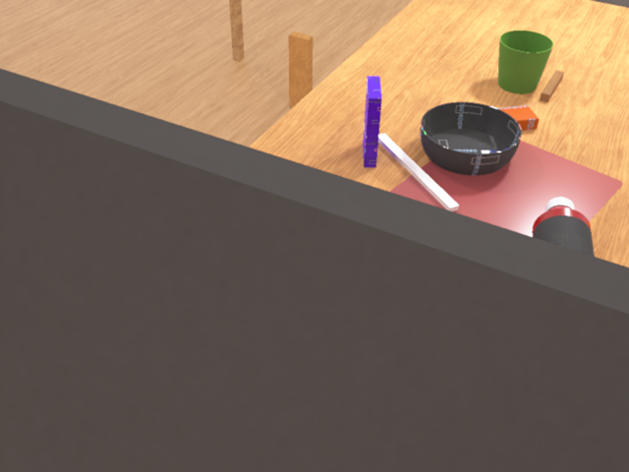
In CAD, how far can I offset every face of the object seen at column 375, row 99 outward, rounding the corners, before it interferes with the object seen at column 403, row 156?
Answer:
About 0.3 inches.
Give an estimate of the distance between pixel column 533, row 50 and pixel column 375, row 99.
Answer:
About 13.9 inches.
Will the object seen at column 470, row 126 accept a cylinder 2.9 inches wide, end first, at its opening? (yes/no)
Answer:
Yes.
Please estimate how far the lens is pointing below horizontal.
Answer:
About 40°.
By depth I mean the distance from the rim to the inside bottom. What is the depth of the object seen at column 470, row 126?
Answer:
About 1.4 inches.
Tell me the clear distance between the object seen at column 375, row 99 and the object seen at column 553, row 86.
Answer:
About 10.6 inches.
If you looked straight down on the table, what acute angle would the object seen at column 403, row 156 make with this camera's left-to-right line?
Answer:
About 64°.
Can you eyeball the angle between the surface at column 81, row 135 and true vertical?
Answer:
About 0°.
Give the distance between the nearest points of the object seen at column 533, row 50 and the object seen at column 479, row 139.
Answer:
About 4.4 inches.
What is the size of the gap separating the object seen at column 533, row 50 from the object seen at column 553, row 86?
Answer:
About 0.4 inches.
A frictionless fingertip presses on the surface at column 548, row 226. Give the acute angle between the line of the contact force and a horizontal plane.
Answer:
About 51°.
